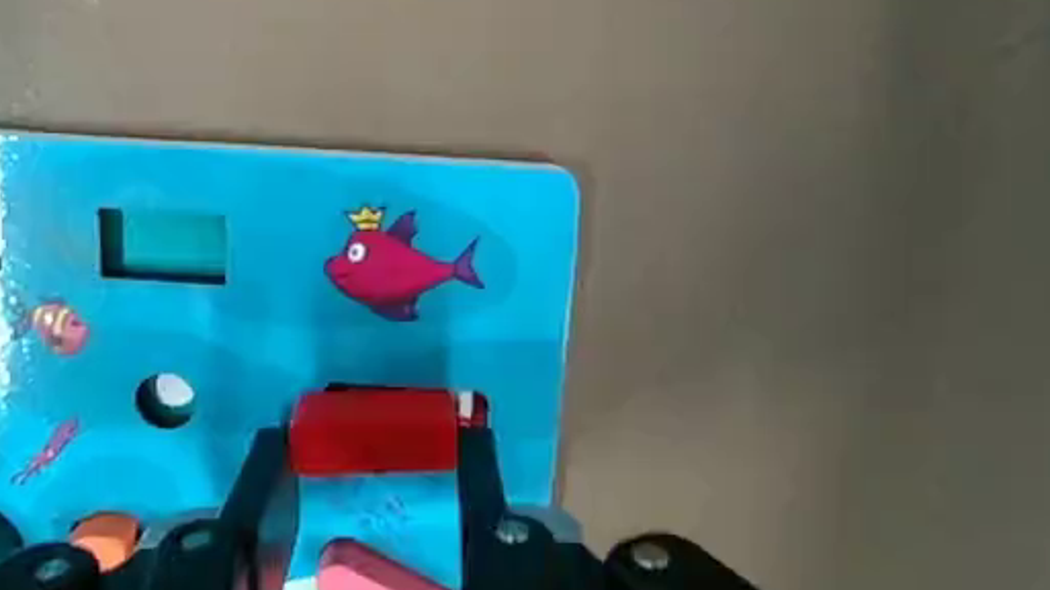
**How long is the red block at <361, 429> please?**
about 0.03 meters

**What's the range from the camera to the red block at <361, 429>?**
about 0.15 meters

